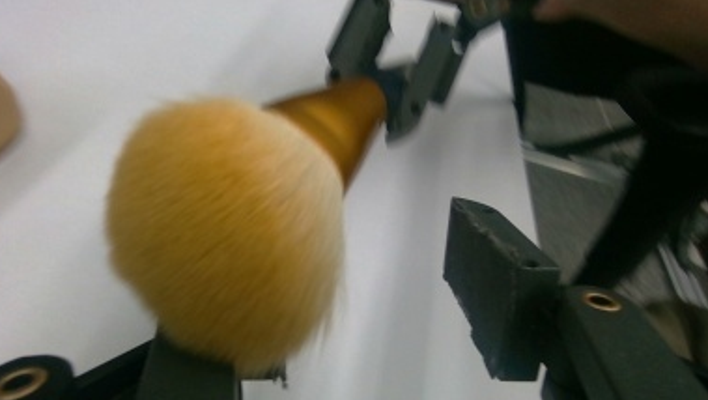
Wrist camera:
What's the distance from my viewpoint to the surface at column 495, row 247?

~0.081 meters

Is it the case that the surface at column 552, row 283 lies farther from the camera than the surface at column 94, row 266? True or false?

false

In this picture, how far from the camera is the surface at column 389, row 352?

~0.184 meters

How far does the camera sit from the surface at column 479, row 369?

~0.187 meters

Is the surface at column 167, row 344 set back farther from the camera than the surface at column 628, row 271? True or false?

false

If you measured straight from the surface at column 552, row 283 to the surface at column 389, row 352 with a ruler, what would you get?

~0.124 meters

